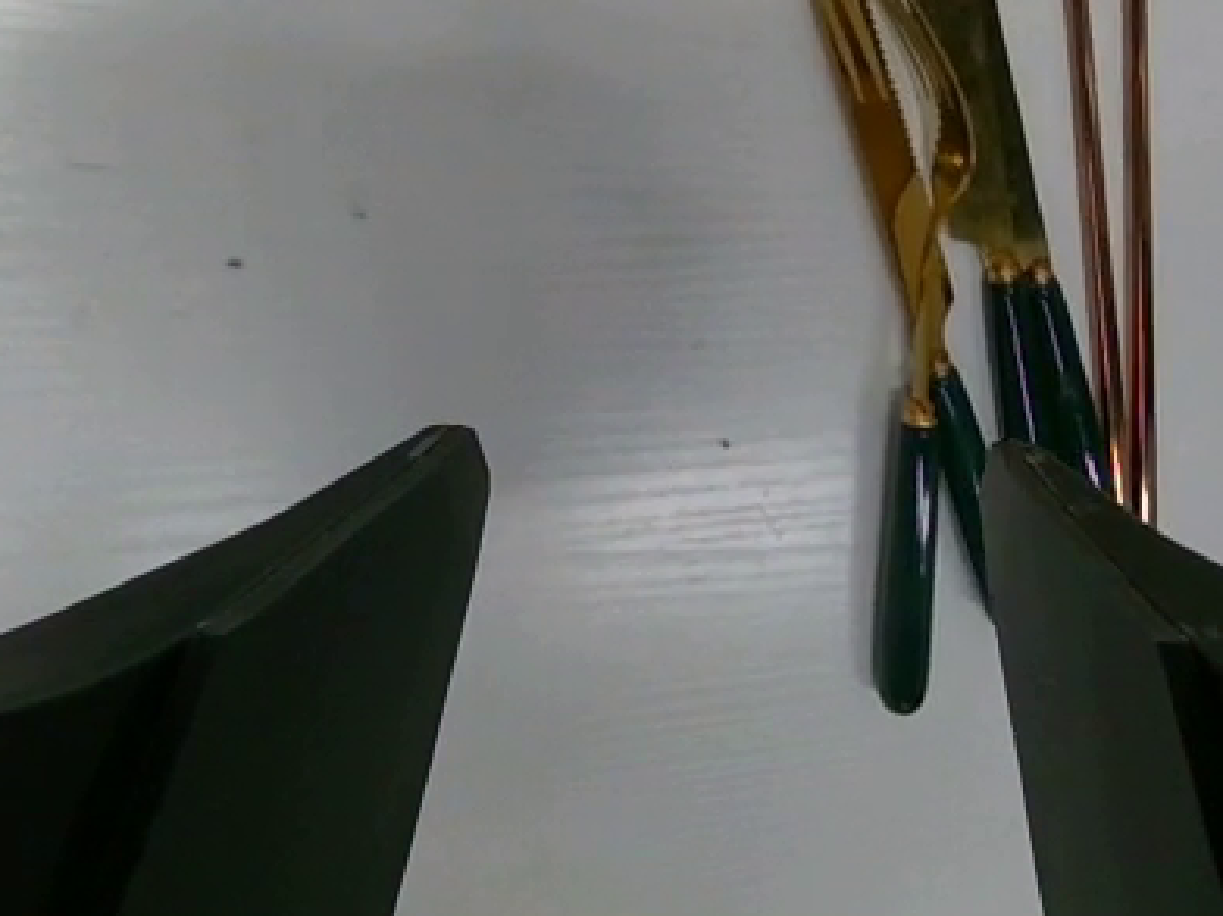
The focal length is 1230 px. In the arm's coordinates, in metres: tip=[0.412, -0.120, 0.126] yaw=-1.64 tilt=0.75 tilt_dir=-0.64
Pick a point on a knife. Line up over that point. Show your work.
Knife: pixel (1033, 342)
Going straight down, the gripper lands at: (493, 269)
Offset right in the picture ≈ 0.130 m
Offset up in the picture ≈ -0.030 m
Picture right, in the arm's axes = (cos(yaw), sin(yaw)) = (cos(-1.64), sin(-1.64)) = (-0.069, -0.998)
Picture up, in the arm's axes = (-sin(yaw), cos(yaw)) = (0.998, -0.069)
Move = offset right × picture right + offset up × picture up = 0.130 × (-0.069, -0.998) + (-0.030) × (0.998, -0.069) = (-0.039, -0.128) m
Target = tip + move = (0.412, -0.120) + (-0.039, -0.128) = (0.373, -0.248) m
Length of the move = √((-0.039)² + (-0.128)²) = 0.134 m
Lined up to begin with (within 0.02 m)? 0.134 ≥ 0.02, so no
